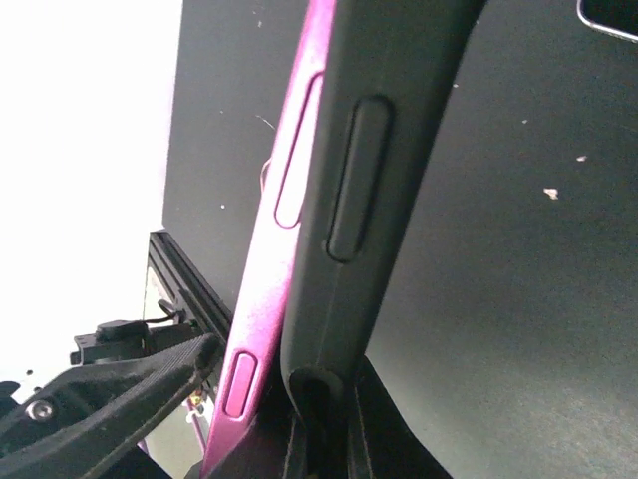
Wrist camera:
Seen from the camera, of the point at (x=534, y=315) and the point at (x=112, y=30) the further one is the point at (x=112, y=30).
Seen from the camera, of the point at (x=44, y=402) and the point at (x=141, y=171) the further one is the point at (x=141, y=171).
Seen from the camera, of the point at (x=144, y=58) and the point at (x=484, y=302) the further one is the point at (x=144, y=58).
